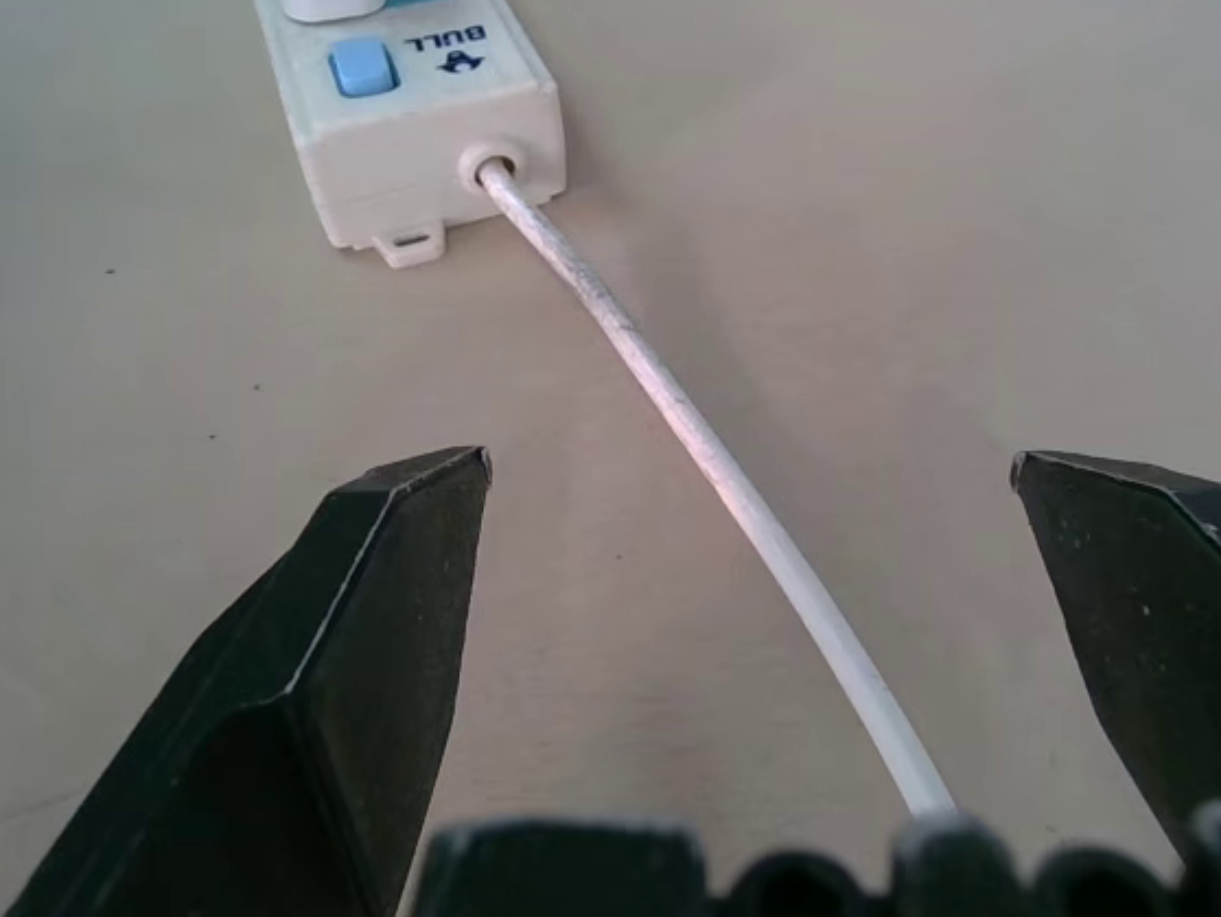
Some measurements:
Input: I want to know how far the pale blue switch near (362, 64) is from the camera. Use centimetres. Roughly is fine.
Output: Approximately 19 cm.
